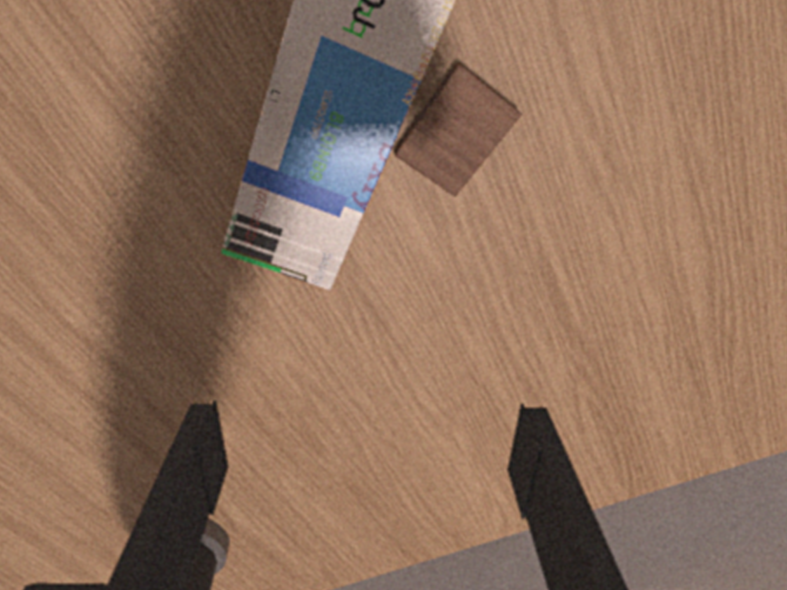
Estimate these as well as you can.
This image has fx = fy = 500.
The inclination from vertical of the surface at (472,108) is 90 deg.
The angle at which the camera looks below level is 58 deg.
